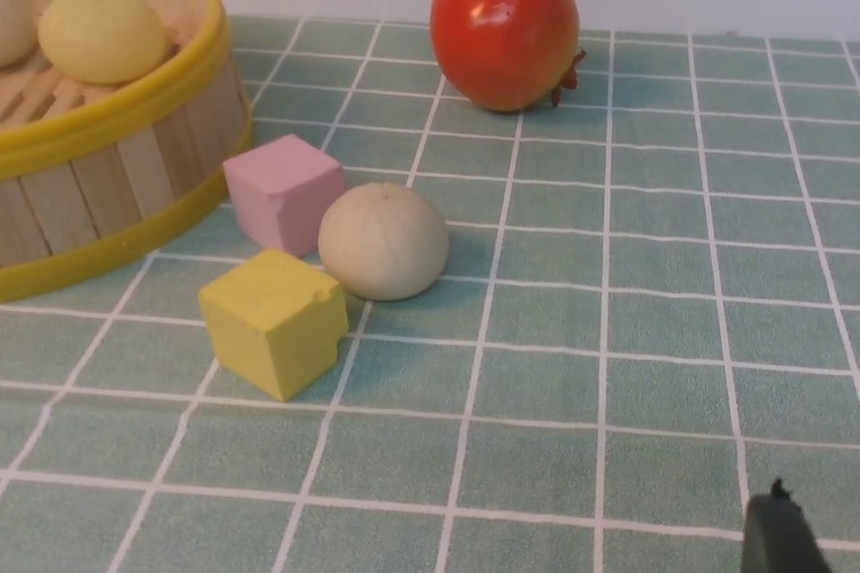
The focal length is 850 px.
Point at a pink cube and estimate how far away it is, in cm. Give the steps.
Position in the image: (284, 176)
Edge pixels: (253, 240), (302, 140)
Span in pixels = √((302 - 253)² + (240 - 140)²) = 111 px
Real span ≈ 4.9 cm
Distance = focal length · real span / span in pixels = 850 · 4.9 / 111 = 37.5 cm
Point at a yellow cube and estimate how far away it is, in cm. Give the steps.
Position in the image: (272, 306)
Edge pixels: (244, 263), (313, 381)
Span in pixels = √((313 - 244)² + (381 - 263)²) = 137 px
Real span ≈ 4.9 cm
Distance = focal length · real span / span in pixels = 850 · 4.9 / 137 = 30.4 cm
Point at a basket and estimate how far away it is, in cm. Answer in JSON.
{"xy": [71, 174], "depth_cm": 33.1}
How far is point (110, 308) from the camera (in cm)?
34.6
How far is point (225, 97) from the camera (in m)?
0.394
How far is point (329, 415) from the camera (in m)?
0.307
